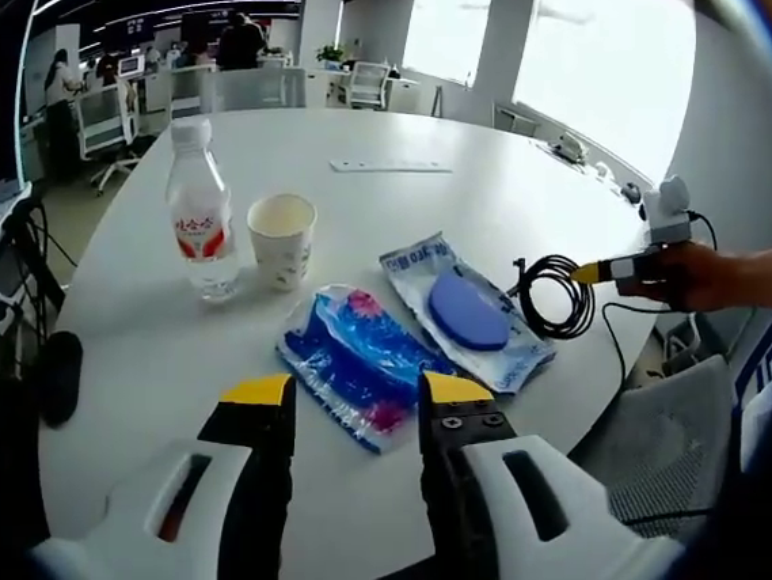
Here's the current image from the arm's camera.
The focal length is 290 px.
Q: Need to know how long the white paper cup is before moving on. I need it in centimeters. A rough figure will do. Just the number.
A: 10
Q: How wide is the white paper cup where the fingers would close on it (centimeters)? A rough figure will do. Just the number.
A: 5
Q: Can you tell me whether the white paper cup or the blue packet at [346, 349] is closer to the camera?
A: blue packet
